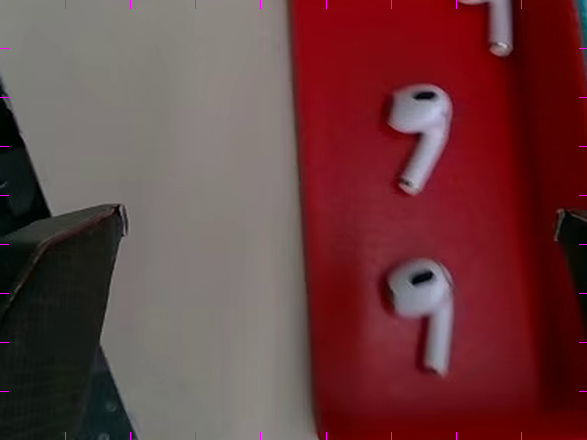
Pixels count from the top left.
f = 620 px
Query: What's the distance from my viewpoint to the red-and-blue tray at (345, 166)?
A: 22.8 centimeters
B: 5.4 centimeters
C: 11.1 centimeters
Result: A
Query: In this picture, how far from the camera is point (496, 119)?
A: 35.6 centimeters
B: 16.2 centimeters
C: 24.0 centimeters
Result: C
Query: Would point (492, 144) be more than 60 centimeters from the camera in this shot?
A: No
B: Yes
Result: A
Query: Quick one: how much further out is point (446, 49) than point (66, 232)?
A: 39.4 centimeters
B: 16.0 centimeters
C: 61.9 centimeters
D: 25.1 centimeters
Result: B
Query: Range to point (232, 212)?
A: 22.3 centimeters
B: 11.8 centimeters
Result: A
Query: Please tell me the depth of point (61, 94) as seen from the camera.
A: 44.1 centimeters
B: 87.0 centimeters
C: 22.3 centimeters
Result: C
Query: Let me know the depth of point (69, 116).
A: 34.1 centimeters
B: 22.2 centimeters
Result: B
